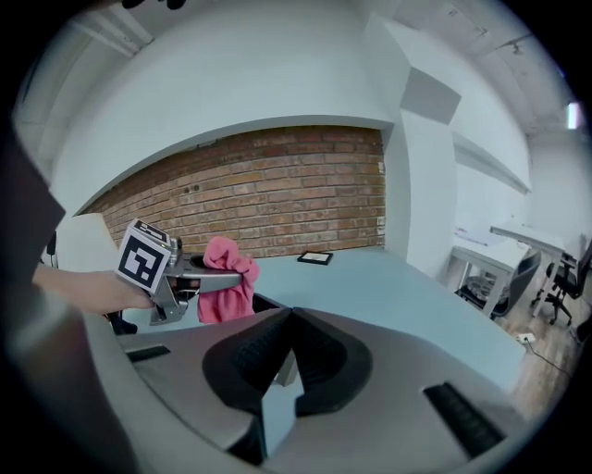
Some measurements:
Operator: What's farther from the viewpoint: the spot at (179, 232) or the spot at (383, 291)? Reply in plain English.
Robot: The spot at (179, 232) is farther.
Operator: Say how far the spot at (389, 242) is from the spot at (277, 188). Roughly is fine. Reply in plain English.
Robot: 67 cm
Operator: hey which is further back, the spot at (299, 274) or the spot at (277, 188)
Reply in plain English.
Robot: Farther: the spot at (277, 188)
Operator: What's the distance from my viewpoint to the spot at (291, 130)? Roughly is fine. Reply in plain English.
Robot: That's 59 cm.
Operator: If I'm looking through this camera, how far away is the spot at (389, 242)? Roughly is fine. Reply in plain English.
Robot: Its depth is about 69 cm.
